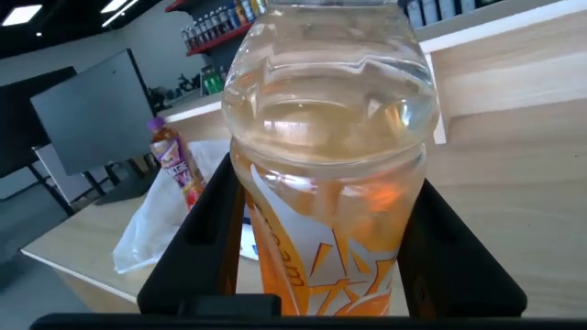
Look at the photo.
[request] Work out how far pixel 542,291 is from the camera's viewpoint. [millimeters] Say it as you would aloud.
[reply] Two hundred sixty-four millimetres
[request] What distance separates pixel 542,228 from the camera, in millimeters? Say it as you would aloud.
[reply] Three hundred twelve millimetres
[request] Order pixel 156,254 and pixel 523,196 by distance to the camera: which is closest?
[reply] Pixel 523,196
[request] Distance of pixel 573,264 from camera < 500 millimetres? True or false?
[reply] True
[request] Work out how far pixel 71,236 is from the camera's viewpoint. [millimeters] Say it as you would aloud.
[reply] Nine hundred one millimetres
